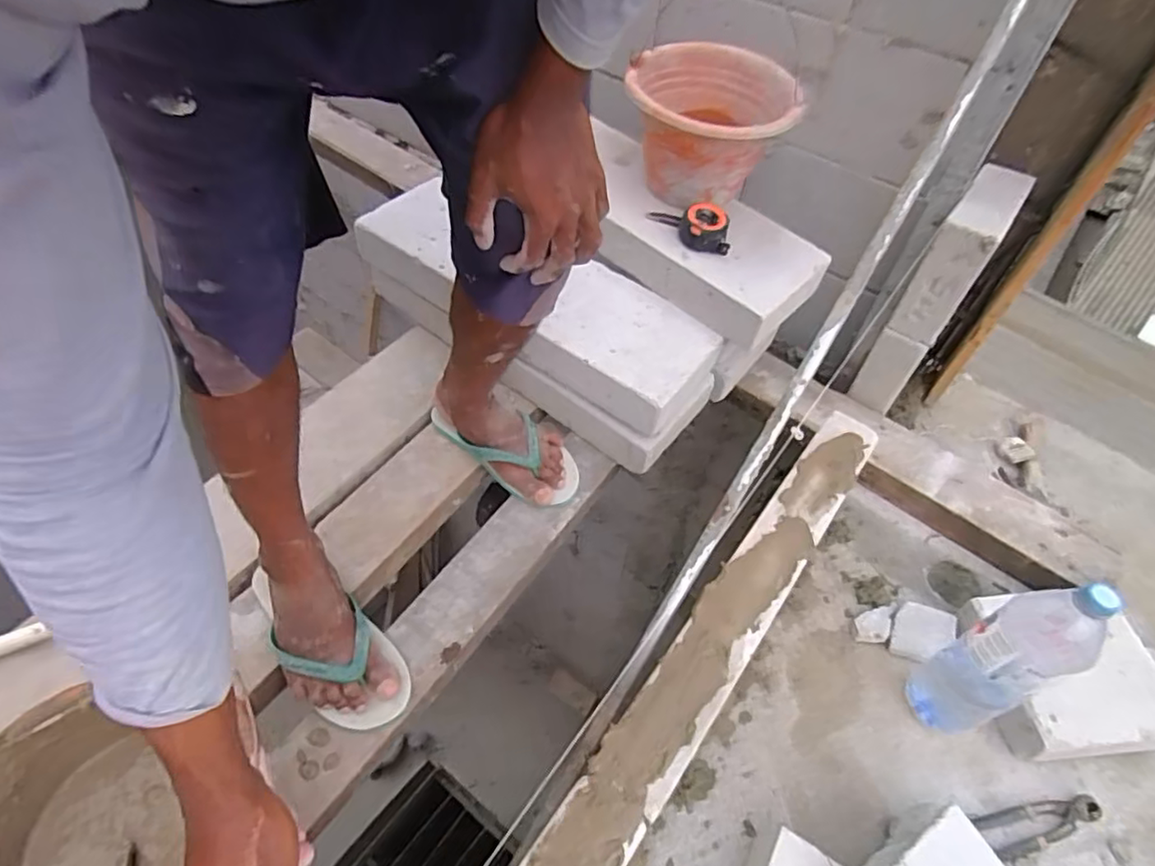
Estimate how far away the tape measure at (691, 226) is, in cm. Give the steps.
Edges: (646, 215), (728, 228)
Actual span: about 12.3 cm
Apparent span = sqrt((728 - 646)^2 + (228 - 215)^2) = 83 px
Focal length: about 630 px
Distance = focal length * actual span / apparent span = 630 * 12.3 / 83 = 93.4 cm
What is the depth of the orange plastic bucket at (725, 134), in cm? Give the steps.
Edges: (626, 93), (804, 93)
Actual span: about 27.3 cm
Apparent span = 804 - 626 = 178 px
Distance = focal length * actual span / apparent span = 630 * 27.3 / 178 = 96.6 cm
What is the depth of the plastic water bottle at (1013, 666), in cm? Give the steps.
Edges: (910, 705), (1120, 597)
Actual span: about 27.1 cm
Apparent span = sqrt((1120 - 910)^2 + (705 - 597)^2) = 236 px
Distance = focal length * actual span / apparent span = 630 * 27.1 / 236 = 72.3 cm
